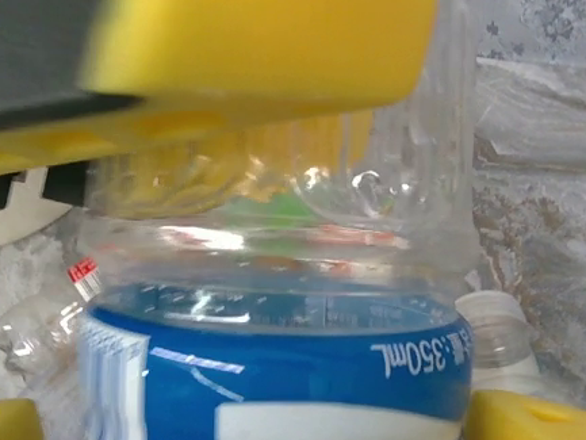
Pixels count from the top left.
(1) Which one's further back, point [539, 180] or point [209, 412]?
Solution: point [539, 180]
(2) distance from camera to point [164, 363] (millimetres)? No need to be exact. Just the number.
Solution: 66
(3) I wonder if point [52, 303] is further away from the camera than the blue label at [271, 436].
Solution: Yes
